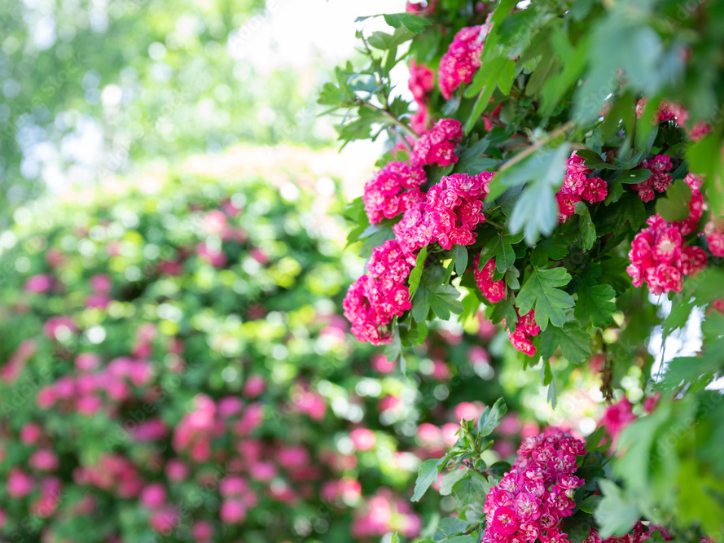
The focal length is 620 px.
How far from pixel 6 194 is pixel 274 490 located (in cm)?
1126

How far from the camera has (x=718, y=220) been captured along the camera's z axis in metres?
0.82

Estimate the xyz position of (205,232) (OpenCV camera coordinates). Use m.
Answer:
(-0.99, -0.25, 3.92)

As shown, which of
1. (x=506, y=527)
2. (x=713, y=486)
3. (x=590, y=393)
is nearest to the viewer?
(x=713, y=486)

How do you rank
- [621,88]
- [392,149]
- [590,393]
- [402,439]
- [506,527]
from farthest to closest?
1. [402,439]
2. [590,393]
3. [392,149]
4. [506,527]
5. [621,88]

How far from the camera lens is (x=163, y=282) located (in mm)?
3810

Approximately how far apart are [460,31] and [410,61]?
25 centimetres

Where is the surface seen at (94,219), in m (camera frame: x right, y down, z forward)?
(-1.75, -0.34, 4.07)

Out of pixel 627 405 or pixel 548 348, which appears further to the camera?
pixel 627 405

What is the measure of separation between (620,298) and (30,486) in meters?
3.59

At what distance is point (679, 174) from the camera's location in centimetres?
112

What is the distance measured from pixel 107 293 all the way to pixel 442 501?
93.4 inches

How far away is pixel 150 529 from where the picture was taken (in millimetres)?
3515

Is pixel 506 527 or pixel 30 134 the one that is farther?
pixel 30 134

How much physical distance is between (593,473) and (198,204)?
3370mm

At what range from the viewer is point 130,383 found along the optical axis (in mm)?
3588

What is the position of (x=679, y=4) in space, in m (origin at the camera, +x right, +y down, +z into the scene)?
(0.34, -0.28, 0.67)

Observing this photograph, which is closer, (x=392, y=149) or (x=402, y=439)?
(x=392, y=149)

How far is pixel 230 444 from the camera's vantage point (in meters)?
3.50

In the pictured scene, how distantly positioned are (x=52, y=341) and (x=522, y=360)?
323 cm

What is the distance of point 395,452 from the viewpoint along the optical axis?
3.54 m

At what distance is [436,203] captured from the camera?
3.65 ft

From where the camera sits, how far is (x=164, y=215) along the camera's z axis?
402cm
